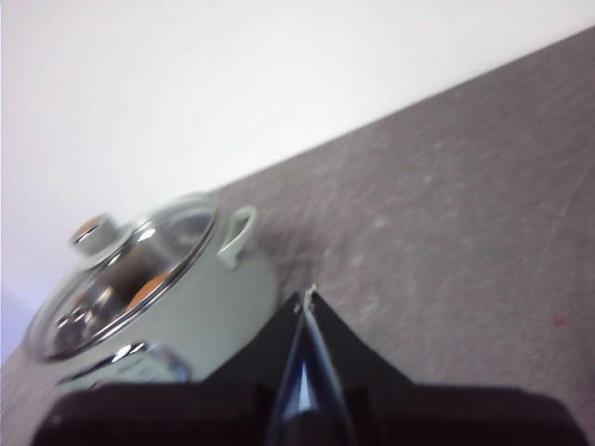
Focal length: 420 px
The steamer @ (x=176, y=308): nearer than 60 centimetres to the end effector's fingertips? Return a boolean.
Answer: True
